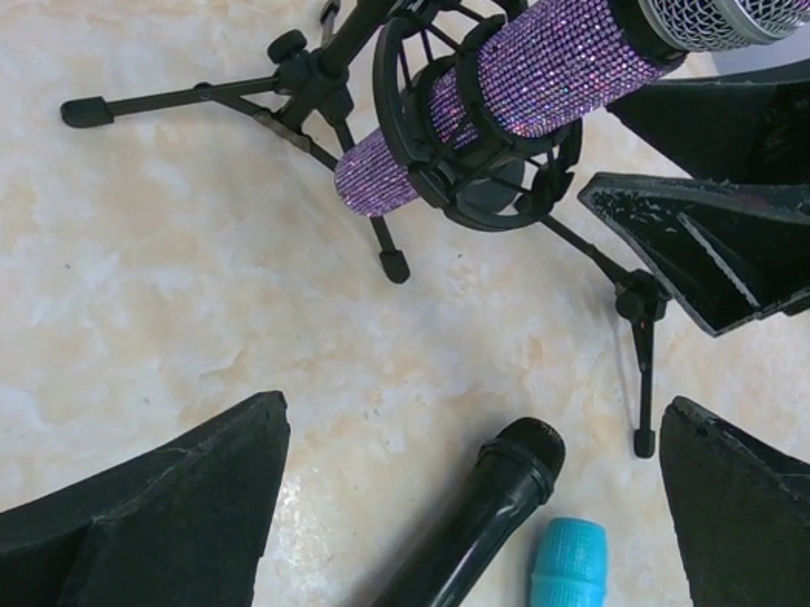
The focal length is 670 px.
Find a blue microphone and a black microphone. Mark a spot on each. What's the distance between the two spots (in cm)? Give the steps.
Blue microphone: pixel (568, 583), depth ≈ 38.6 cm
Black microphone: pixel (521, 457), depth ≈ 38.4 cm
Difference in the image plane ≈ 7.8 cm
Depth difference = 38.6 − 38.4 = 0.2 cm
Distance = √(difference in the image plane² + depth difference²) = √(7.8² + 0.2²) = 7.8 cm
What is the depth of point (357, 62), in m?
0.454
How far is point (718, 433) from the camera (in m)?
0.117
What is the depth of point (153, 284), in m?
0.333
